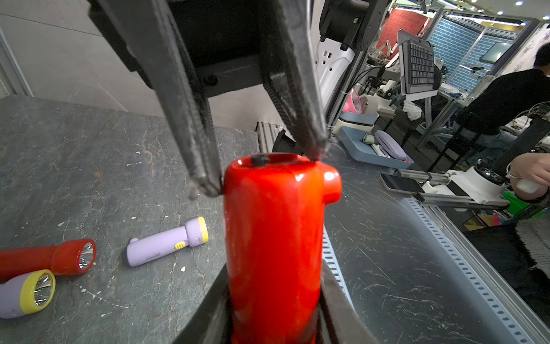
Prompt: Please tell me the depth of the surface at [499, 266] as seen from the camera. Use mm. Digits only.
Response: 549

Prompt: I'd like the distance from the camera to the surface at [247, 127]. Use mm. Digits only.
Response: 782

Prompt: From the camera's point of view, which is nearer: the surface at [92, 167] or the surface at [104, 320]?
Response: surface at [104, 320]

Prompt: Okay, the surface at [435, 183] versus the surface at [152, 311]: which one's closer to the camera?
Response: surface at [152, 311]

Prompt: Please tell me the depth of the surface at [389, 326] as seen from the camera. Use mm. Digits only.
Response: 338

